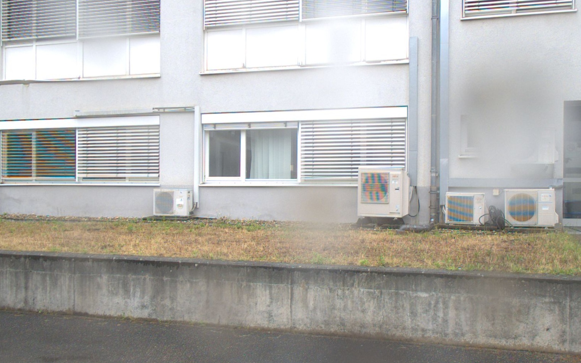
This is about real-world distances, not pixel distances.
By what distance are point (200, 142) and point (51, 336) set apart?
648cm

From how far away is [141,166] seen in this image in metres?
16.1

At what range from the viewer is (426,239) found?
9.15 m

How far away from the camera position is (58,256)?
7399 millimetres

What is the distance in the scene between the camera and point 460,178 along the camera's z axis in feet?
36.3

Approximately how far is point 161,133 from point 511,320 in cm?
916

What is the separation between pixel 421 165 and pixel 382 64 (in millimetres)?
1966

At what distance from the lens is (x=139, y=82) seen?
13332mm

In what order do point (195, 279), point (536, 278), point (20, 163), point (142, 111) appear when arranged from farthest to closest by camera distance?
point (20, 163), point (142, 111), point (195, 279), point (536, 278)

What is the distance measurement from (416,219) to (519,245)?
3.26m

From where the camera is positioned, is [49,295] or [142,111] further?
[142,111]

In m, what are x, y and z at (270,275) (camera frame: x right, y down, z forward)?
(-0.21, 0.94, 6.50)

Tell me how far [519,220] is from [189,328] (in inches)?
246

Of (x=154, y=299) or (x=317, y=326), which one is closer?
(x=317, y=326)

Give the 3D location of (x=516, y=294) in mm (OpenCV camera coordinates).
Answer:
(2102, 1002, 5689)

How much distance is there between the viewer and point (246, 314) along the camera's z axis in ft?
21.5

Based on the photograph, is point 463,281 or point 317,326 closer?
point 463,281

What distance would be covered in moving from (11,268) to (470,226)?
7123mm

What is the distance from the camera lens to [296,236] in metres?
9.60

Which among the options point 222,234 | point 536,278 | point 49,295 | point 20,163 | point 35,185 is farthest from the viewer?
point 20,163

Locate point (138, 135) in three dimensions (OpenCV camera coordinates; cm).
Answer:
(-327, -94, 1341)

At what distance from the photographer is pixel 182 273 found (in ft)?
22.4

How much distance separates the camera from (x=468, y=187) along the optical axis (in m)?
11.1
